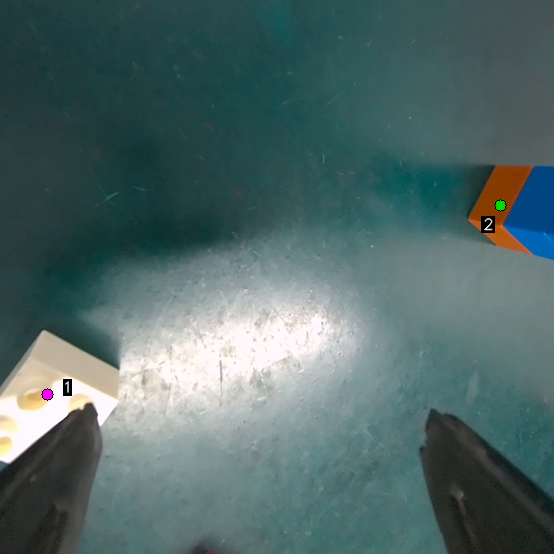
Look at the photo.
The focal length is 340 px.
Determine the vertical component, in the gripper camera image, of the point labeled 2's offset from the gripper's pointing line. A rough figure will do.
up 3 cm
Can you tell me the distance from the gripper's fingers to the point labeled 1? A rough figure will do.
about 7 cm
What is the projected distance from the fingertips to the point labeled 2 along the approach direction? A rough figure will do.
about 9 cm
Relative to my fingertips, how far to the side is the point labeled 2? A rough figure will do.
right 11 cm
